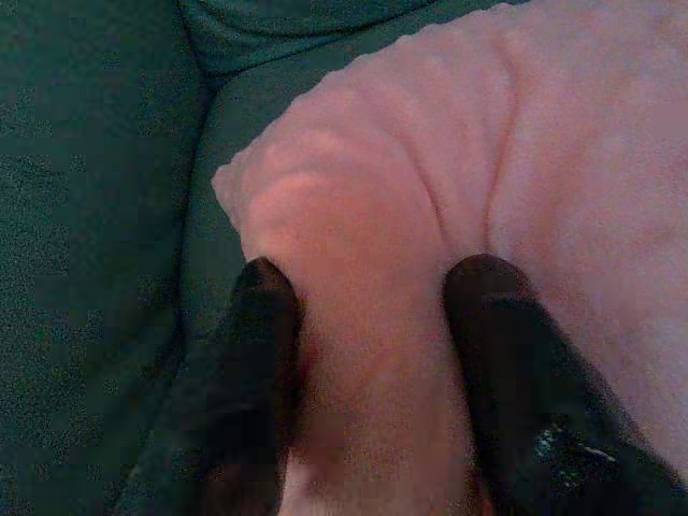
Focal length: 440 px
Of pixel column 471, row 241 and pixel column 100, row 139, the more distant from the viewpoint is pixel column 100, row 139.
The z-distance from the camera to pixel column 632, row 346 is 0.075 metres.
The camera depth at pixel column 593, row 127 is 0.101 metres.
The camera sees pixel column 51, row 344 at a depth of 0.175 metres.
